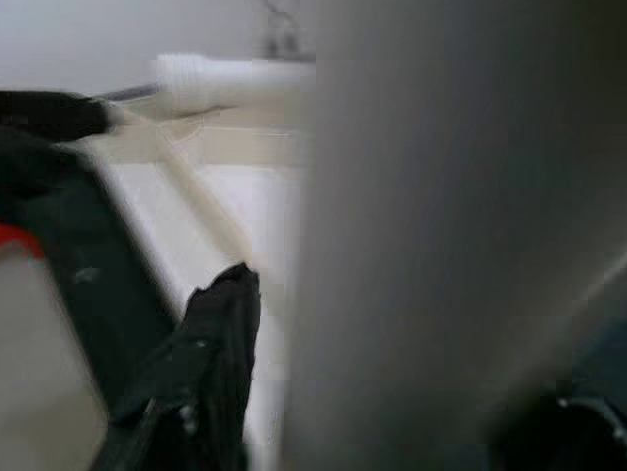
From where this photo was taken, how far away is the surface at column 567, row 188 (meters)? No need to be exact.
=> 0.07
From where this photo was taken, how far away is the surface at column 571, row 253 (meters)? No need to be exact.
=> 0.07
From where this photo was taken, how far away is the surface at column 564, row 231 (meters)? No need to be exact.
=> 0.07
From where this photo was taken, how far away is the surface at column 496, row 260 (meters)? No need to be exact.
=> 0.08
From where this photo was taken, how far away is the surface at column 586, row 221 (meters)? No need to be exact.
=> 0.07
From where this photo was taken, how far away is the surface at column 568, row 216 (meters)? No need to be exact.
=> 0.07
